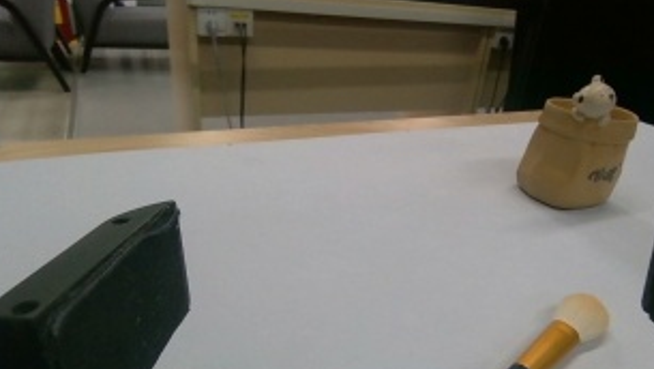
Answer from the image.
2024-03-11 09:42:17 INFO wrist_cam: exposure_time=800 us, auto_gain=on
Query: distance from camera to the pot at <573, 153>?
Result: 35.2 cm
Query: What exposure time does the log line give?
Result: 800 us
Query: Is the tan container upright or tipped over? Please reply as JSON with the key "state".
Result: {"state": "upright"}
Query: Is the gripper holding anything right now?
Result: No, the gripper isn't holding anything.
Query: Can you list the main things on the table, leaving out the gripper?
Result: A makeup-style brush and a tan pot with a small animal figure
Query: What's the z-distance of pixel <537, 58> from the camera?
Result: 153.5 cm
Query: closer to camera: pixel <342, 155> or pixel <198, 232>?
Result: pixel <198, 232>
